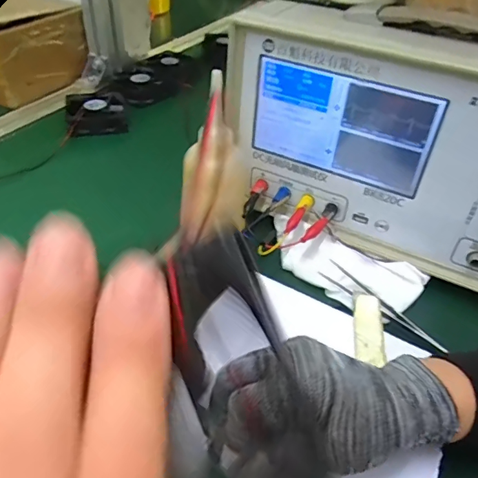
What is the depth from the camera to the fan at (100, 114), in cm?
64.7
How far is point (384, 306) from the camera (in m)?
0.394
